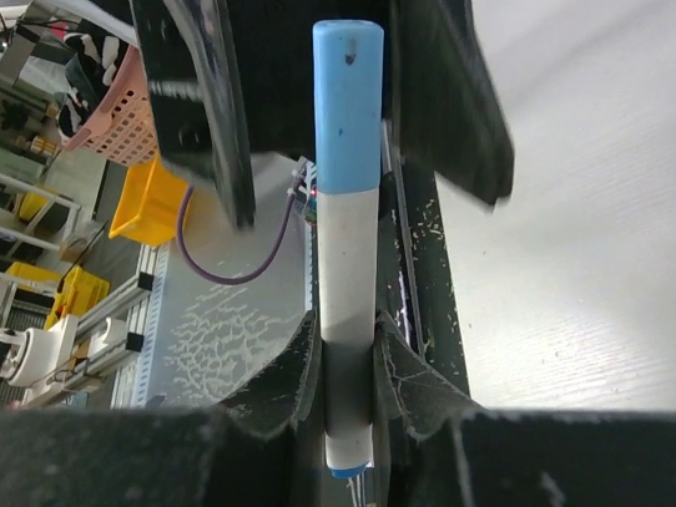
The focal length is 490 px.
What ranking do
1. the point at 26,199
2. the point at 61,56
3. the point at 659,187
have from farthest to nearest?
the point at 26,199, the point at 61,56, the point at 659,187

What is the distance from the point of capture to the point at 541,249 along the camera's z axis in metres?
0.349

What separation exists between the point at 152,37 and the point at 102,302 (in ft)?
2.820

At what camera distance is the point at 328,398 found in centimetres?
11.6

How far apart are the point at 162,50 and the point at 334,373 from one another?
0.337 feet

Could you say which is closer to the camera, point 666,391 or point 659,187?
point 666,391

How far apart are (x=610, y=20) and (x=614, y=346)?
10.21 inches

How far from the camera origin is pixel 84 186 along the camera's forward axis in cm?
460.6

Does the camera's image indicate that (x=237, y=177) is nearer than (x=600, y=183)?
Yes

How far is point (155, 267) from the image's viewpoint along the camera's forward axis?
2.762ft

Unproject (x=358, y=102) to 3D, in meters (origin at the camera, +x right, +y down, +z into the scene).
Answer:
(0.004, -0.026, 0.085)

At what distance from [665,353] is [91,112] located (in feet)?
2.911

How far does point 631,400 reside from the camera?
0.902ft

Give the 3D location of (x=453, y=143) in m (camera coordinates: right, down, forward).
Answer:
(0.029, -0.027, 0.120)

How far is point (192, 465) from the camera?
3.3 cm

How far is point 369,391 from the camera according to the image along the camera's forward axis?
0.118 metres

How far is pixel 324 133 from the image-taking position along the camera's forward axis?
3.44 inches

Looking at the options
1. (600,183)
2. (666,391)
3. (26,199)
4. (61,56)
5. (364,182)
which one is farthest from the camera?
(26,199)

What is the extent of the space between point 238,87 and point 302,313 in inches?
16.72

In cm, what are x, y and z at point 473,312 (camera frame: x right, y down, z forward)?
(10.5, 4.5, 37.3)

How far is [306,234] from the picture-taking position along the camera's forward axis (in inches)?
22.01

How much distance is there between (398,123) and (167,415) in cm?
13.5

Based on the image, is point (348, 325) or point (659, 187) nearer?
point (348, 325)
